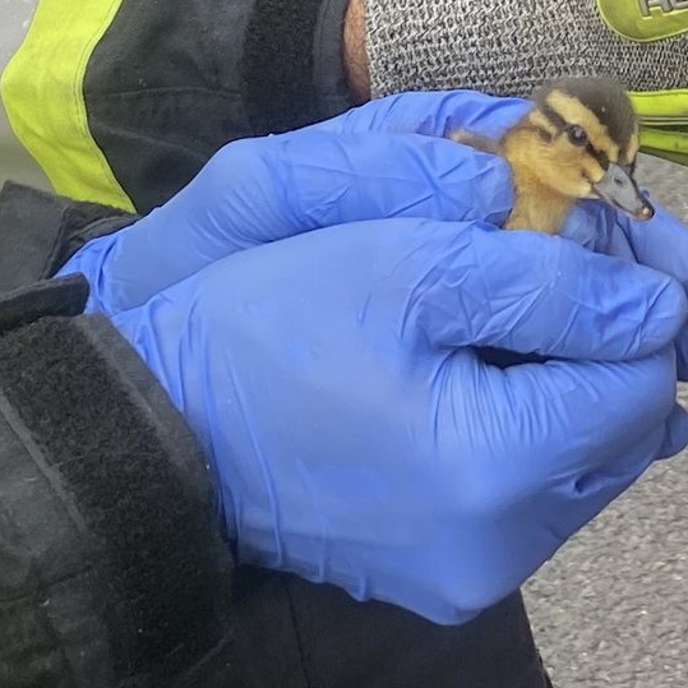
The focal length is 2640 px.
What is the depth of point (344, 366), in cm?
71.6
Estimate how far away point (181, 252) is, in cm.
78.4
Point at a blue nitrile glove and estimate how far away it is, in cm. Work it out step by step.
Position in the image: (418, 400)
Opposite edges: (174, 400), (672, 400)
Size in the image = 672 - 174 = 498 px
Real size ~ 13.5 cm
Depth = focal length * real size / size in the image = 2640 * 13.5 / 498 = 71.6 cm
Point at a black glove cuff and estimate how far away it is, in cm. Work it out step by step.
Position in the image: (123, 483)
Opposite edges: (47, 321), (198, 652)
Size in the image = sqrt((198 - 47)**2 + (652 - 321)**2) = 364 px
Real size ~ 9.7 cm
Depth = focal length * real size / size in the image = 2640 * 9.7 / 364 = 70.4 cm
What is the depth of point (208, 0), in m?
0.857
